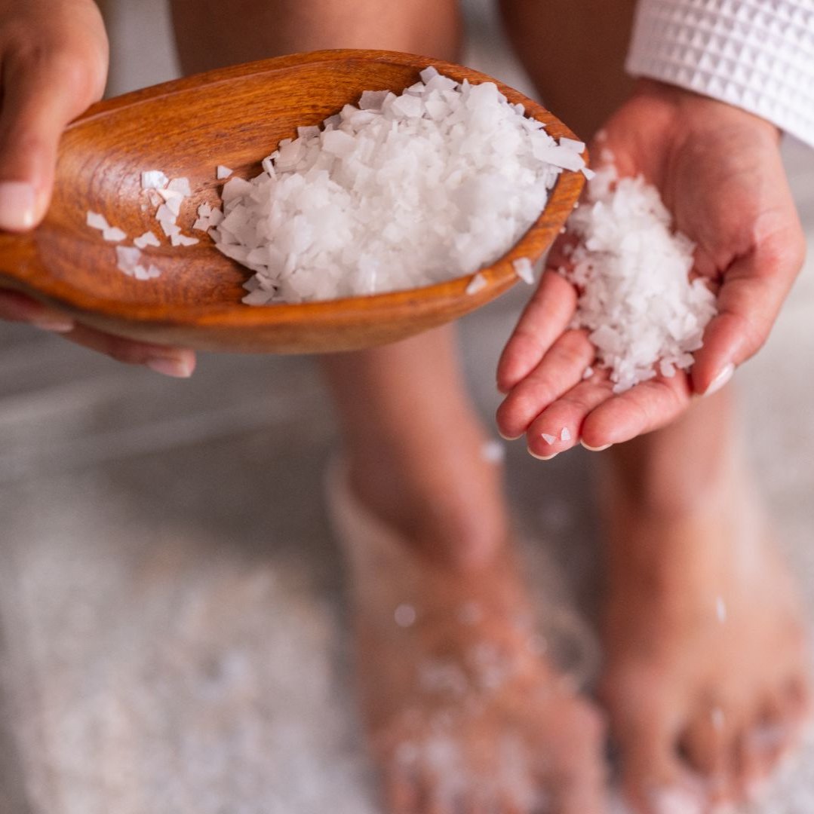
how far away is the salt flake pile near <391, 194> from the camera in this shot
(A) 33.2 inches (B) 20.8 inches
(B)
how far away is the spot at pixel <20, 8> from the camera in this shot
(A) 37.4 inches (B) 65.7 inches (C) 21.3 inches (D) 115.4 inches
(C)
how far away is the spot at pixel <162, 267> from the camera in this shot
(A) 7.6 inches (B) 12.5 inches (C) 20.8 inches (D) 34.4 inches
(C)
how far away is the spot at pixel <85, 213> from the camera in this shot
(A) 80.2 inches (B) 50.8 inches (C) 32.2 inches (D) 20.4 inches
(D)
how far away is the spot at pixel <647, 356> from the camera in this shot
(A) 78.8 inches (B) 21.9 inches (C) 51.5 inches (D) 33.6 inches
(B)
Give the 3D distance separating the salt flake pile near <391, 194> and the spot at pixel <85, 213>.
(A) 4.4 inches (B) 35.9 inches (C) 8.9 inches (D) 17.9 inches
(A)
How far is it from the spot at pixel <162, 267> over to the spot at pixel <647, 356>?
(A) 13.7 inches (B) 45.8 inches (C) 7.5 inches (D) 25.1 inches
(C)
